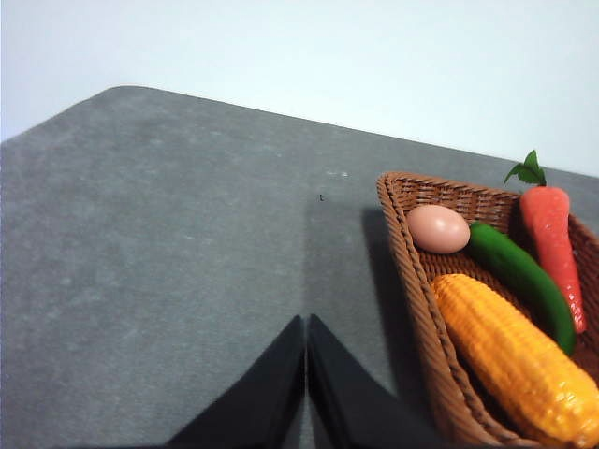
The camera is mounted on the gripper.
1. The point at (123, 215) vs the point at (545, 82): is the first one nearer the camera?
Yes
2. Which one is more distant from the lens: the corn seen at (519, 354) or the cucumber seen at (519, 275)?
The cucumber
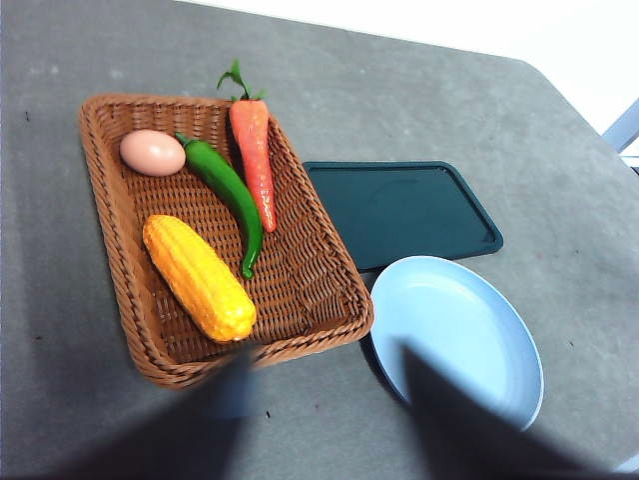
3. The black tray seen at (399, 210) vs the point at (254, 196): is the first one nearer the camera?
No
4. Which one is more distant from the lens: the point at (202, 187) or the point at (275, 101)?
The point at (275, 101)
